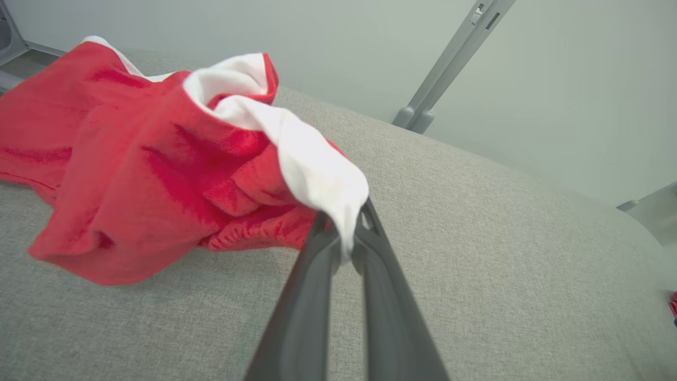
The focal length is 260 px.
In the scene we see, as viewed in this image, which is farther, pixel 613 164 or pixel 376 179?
pixel 613 164

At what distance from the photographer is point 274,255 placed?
0.200 meters

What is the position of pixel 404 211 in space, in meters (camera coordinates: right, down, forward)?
(0.070, 0.032, 0.270)

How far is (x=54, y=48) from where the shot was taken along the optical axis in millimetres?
586

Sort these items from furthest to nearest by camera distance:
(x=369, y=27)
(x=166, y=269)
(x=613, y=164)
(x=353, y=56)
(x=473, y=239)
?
(x=613, y=164)
(x=353, y=56)
(x=369, y=27)
(x=473, y=239)
(x=166, y=269)

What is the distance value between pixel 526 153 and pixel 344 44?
645mm

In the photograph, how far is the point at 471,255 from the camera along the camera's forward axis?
265mm

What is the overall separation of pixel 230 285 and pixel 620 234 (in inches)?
24.66

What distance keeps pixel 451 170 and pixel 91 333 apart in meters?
0.384

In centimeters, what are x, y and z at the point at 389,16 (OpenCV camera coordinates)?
(10.4, -33.4, 51.5)

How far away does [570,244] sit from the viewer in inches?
13.52

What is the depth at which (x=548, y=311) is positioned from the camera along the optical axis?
0.258 m

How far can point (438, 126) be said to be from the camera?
736 millimetres

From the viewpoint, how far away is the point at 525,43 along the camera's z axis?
0.543 meters

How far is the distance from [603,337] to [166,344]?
42.0 cm

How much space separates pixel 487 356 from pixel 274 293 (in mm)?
185

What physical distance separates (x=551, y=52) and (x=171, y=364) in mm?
805

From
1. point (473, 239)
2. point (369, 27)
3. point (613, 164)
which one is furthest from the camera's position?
point (613, 164)

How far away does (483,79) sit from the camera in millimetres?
616

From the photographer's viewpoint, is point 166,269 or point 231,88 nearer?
point 231,88

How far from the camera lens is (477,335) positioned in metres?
0.217

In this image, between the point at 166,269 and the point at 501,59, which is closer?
the point at 166,269

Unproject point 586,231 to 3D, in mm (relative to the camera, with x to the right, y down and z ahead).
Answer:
(384, 77, 383)
